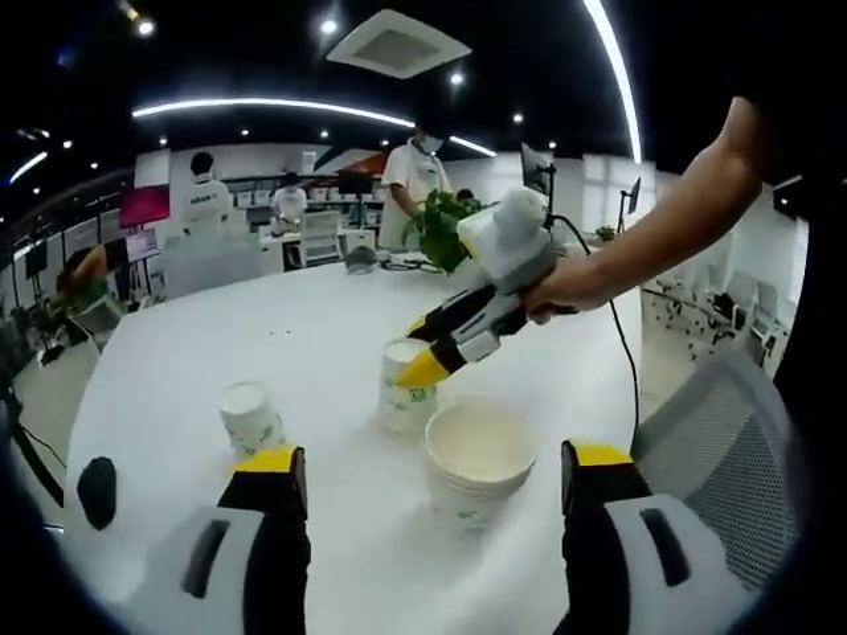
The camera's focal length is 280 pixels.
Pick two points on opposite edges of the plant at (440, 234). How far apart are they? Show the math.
Physical size ≈ 21.9 cm
Edges: (426, 256), (465, 199)
Apparent size = sqrt((465 - 426)^2 + (256 - 199)^2) = 69 px
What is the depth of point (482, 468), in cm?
14.7
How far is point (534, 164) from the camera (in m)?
1.893
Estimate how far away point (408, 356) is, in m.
0.270
